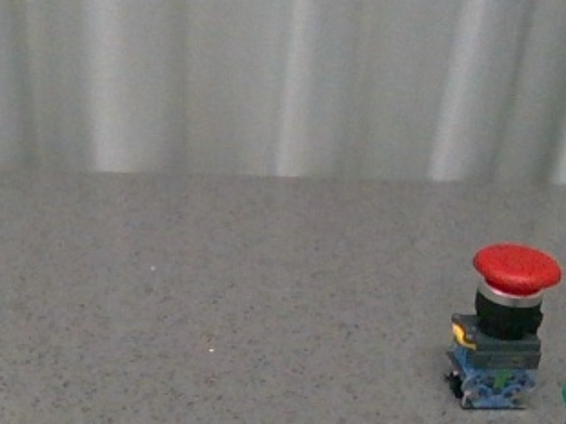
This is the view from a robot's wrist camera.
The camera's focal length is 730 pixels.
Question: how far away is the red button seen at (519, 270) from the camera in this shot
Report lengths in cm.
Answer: 32.8

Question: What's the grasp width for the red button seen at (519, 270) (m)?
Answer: 0.037

